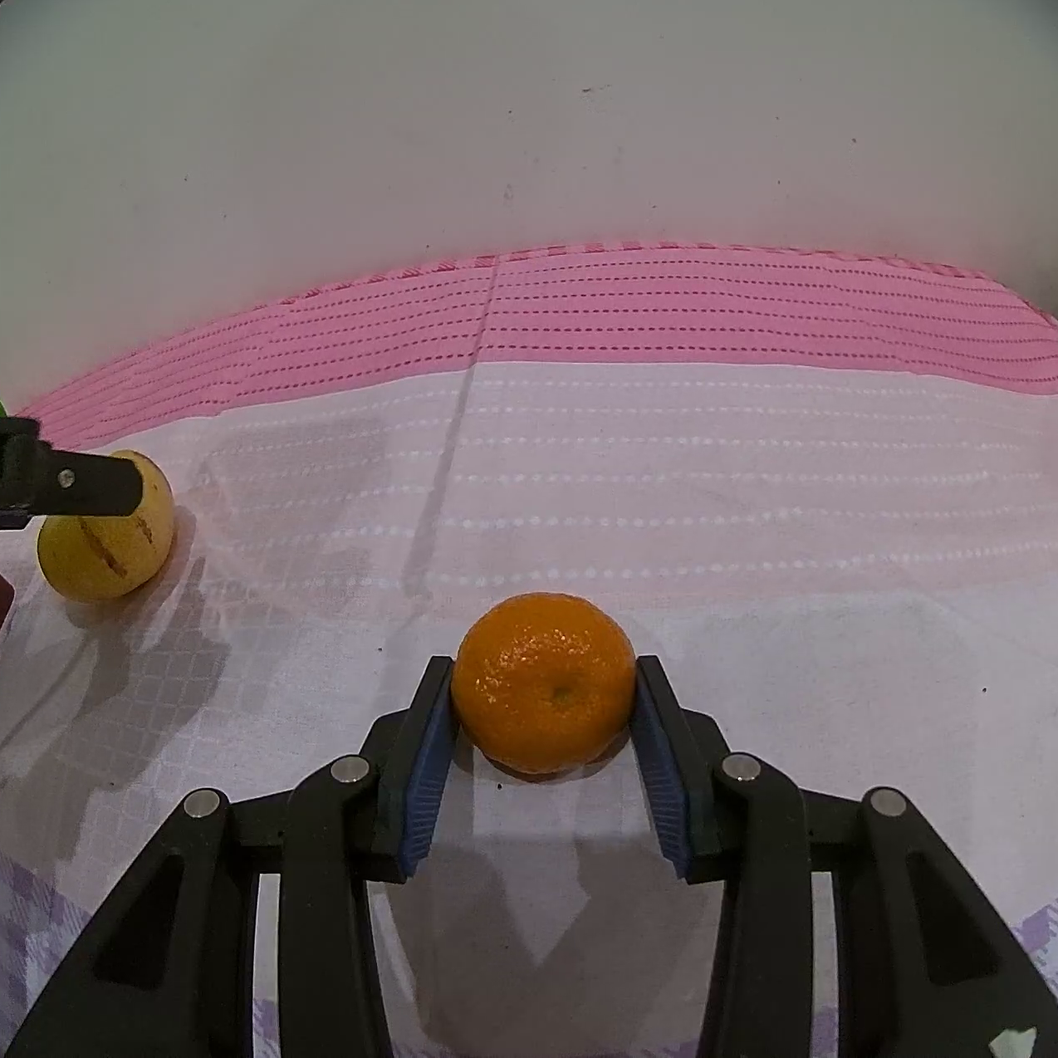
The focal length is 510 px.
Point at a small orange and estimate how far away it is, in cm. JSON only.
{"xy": [543, 669], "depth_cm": 10.3}
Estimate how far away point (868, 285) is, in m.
0.270
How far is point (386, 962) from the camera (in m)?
0.083
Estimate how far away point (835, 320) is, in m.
0.249
